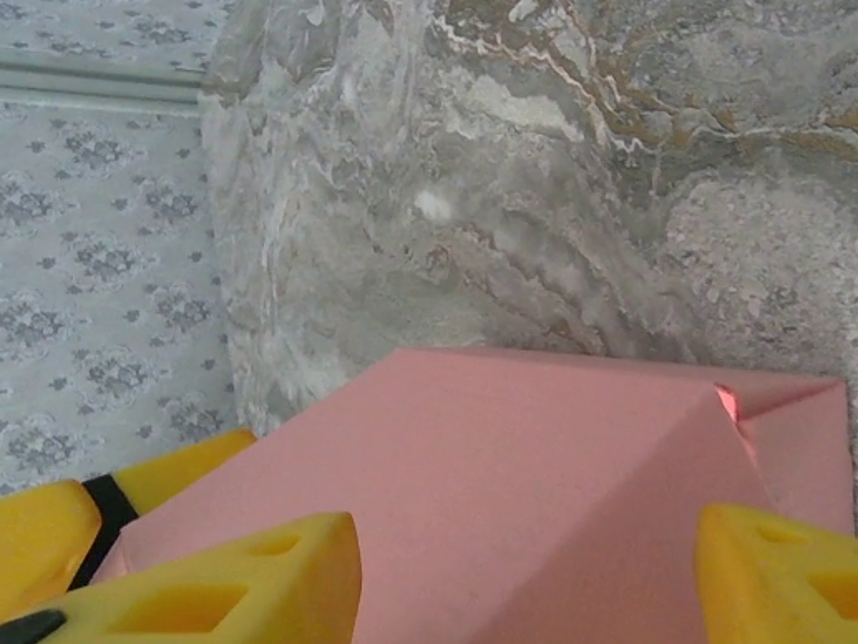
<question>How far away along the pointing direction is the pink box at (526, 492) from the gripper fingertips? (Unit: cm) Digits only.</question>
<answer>2.7</answer>
